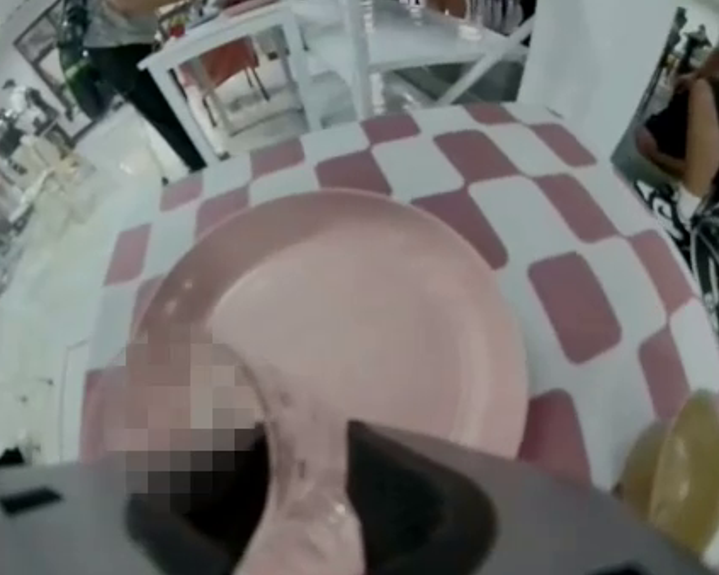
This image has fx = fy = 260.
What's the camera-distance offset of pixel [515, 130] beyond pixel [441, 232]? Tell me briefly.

The gap is 10.2 cm.

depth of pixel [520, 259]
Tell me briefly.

About 19.1 cm from the camera.

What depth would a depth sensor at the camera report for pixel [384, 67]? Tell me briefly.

The depth is 49.9 cm.

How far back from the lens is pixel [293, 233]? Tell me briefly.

I'd say 19.6 cm.

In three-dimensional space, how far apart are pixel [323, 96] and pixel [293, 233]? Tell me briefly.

I get 150.3 cm.

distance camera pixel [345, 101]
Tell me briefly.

Depth: 120.4 cm.

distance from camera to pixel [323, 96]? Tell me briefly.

Its depth is about 126.2 cm.

